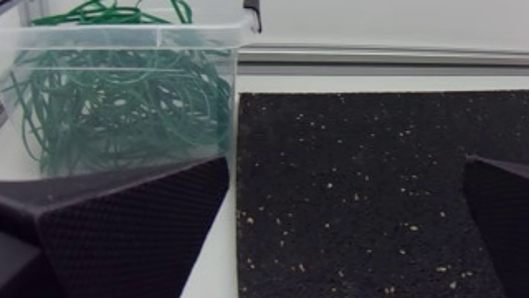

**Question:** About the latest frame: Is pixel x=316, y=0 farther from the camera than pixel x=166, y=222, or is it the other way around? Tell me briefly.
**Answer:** Pixel x=316, y=0, I'd say.

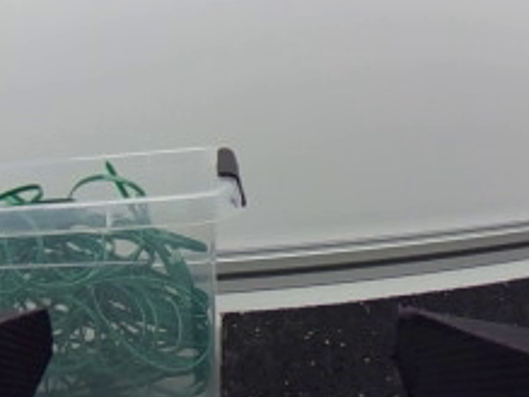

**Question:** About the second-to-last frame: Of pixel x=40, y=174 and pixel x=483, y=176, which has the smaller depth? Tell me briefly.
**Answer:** Should be pixel x=483, y=176.

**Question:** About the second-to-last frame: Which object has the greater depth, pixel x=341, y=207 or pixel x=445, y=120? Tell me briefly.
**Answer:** Farther: pixel x=445, y=120

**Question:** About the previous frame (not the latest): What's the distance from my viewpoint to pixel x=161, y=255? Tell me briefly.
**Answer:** 8.2 centimetres or so.

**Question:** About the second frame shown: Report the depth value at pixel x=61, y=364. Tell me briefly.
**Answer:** About 32.9 centimetres.

